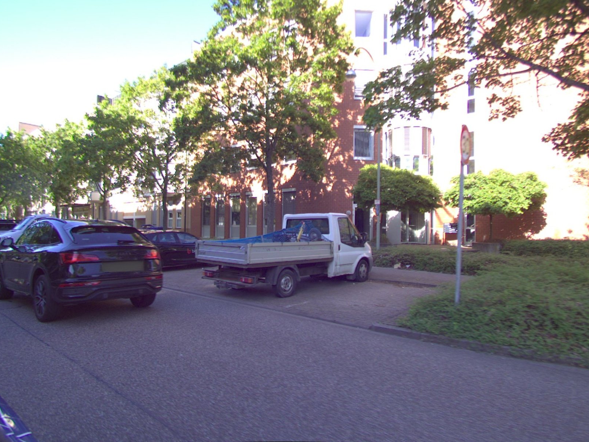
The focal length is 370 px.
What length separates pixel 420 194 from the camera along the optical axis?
1586 centimetres

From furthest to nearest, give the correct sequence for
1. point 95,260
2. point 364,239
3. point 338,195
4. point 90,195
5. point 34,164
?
point 90,195
point 34,164
point 338,195
point 364,239
point 95,260

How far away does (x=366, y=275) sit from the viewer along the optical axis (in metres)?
10.5

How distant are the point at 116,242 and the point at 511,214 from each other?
17827mm

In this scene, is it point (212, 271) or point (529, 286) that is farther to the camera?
point (212, 271)

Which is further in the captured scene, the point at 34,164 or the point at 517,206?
the point at 34,164

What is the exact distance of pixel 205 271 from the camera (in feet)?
28.1

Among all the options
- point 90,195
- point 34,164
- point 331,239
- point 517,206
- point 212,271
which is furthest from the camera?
point 90,195

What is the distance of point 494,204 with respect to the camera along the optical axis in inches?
659

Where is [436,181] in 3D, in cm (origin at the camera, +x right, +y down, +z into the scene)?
(659, -180, 1719)

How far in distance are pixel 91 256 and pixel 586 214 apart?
22.1 metres

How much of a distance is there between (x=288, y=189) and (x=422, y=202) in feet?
31.1

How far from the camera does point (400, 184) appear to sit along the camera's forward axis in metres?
16.3

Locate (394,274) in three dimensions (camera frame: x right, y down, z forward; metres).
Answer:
(2.92, 1.52, 10.88)

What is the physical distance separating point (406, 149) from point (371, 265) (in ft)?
39.7

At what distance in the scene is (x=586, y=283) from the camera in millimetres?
5981

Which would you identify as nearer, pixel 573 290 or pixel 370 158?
pixel 573 290

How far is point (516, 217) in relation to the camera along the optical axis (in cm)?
2007

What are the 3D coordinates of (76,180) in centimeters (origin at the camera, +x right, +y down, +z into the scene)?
(-1874, -334, 3100)

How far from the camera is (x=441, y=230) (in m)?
22.1

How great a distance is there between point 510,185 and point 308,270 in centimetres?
1269

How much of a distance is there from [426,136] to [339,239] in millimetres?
17080

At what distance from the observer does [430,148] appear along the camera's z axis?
2176cm
